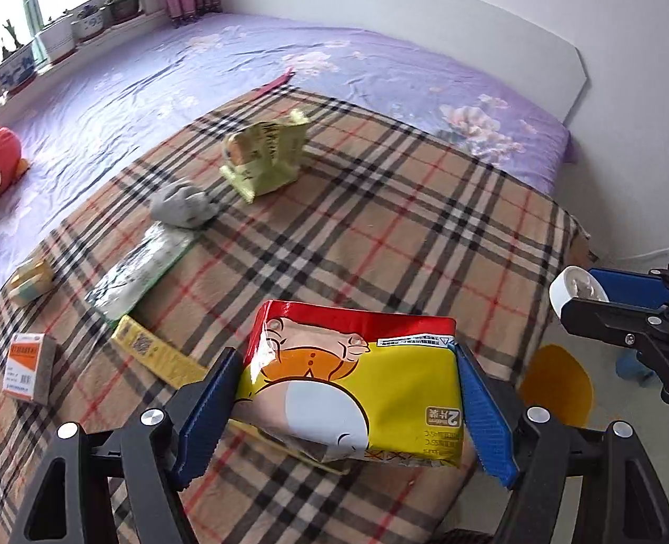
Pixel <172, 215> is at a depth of 20.8 cm.
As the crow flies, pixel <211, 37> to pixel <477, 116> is 120.2 cm.
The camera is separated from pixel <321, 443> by 8.9 cm.
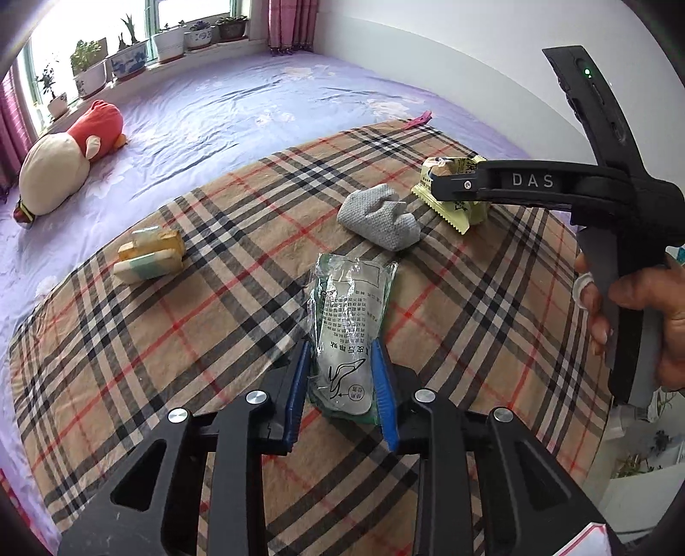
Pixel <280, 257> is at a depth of 15.8 cm.
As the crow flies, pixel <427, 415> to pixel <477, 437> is 1.8 cm.
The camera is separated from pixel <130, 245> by 12.9 cm.
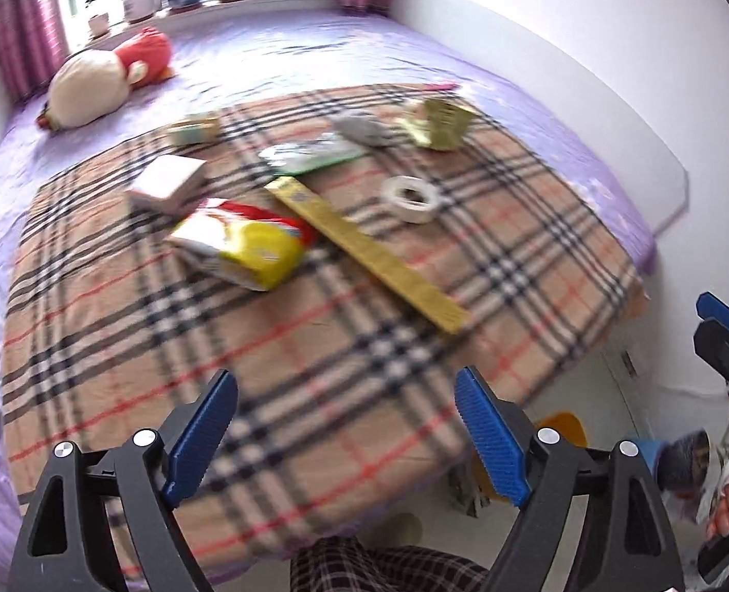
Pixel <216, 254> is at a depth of 16.2 cm.
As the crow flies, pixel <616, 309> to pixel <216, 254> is 31.2 cm.
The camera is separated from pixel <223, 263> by 16.4 cm.
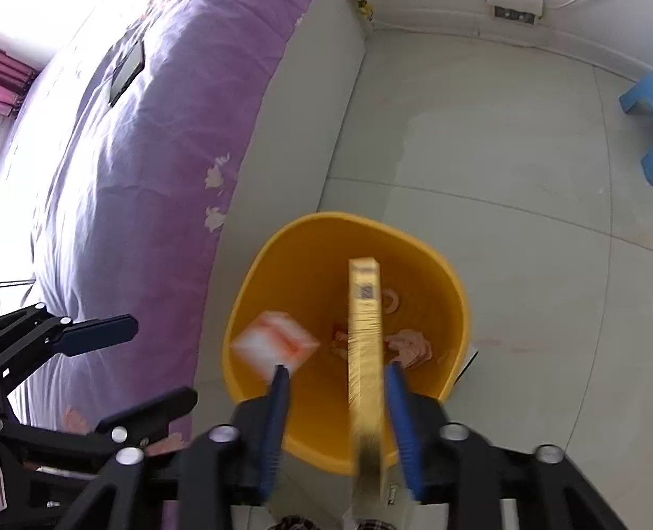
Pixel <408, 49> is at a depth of 72.6 cm.
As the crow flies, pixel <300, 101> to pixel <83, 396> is 57.7 cm.
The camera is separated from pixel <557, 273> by 51.7 cm.
